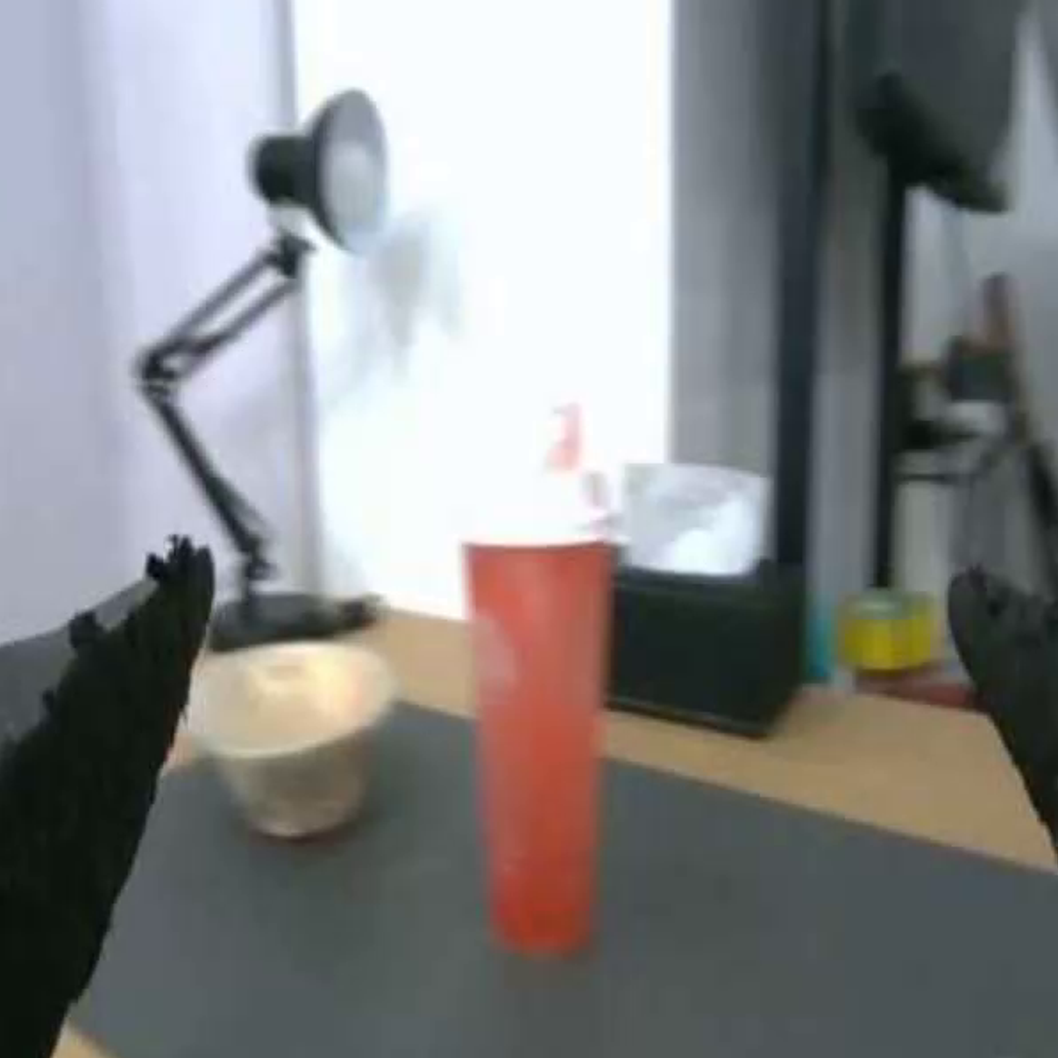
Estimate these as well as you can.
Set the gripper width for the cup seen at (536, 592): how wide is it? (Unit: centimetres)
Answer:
The cup seen at (536, 592): about 6.4 cm.
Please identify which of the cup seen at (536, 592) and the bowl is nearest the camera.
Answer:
I'd say the cup.
